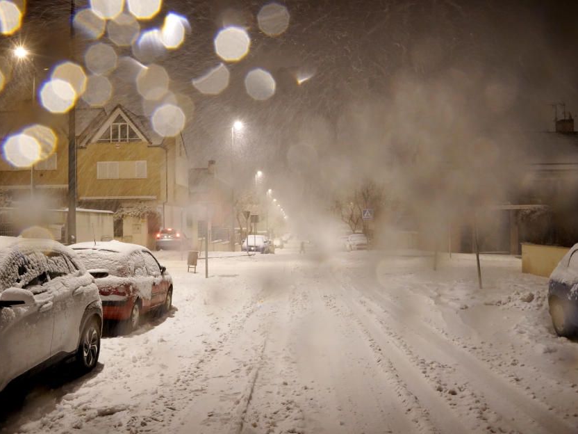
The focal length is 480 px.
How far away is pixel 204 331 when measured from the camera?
28.9 ft

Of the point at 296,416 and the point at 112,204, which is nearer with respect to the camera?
the point at 296,416

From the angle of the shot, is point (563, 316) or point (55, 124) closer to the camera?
point (563, 316)

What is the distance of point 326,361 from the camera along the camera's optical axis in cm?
661

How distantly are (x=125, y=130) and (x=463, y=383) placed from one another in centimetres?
3783

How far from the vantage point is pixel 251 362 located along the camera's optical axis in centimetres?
656

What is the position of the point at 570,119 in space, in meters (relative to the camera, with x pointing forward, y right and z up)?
(42.32, 24.98, 8.61)

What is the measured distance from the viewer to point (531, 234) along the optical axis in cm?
2754

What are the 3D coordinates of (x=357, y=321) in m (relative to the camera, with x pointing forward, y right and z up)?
(9.63, 1.39, -2.12)

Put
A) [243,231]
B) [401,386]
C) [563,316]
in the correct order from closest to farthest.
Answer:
1. [401,386]
2. [563,316]
3. [243,231]

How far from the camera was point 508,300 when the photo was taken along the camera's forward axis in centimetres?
1080

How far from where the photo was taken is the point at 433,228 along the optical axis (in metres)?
36.6

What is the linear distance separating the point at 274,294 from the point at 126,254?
5.95 meters

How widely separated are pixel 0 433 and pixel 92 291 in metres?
2.44

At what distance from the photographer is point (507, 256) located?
2903cm

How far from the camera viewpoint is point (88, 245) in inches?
355

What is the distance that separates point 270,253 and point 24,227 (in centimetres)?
2594

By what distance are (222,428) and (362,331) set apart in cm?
479

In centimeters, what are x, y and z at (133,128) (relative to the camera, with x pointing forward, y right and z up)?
(3867, -1263, 720)

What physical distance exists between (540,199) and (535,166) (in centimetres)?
609

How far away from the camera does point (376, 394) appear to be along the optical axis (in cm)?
520

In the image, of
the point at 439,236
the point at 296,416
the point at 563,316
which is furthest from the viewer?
the point at 439,236

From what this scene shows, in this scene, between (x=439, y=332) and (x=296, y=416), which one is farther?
(x=439, y=332)
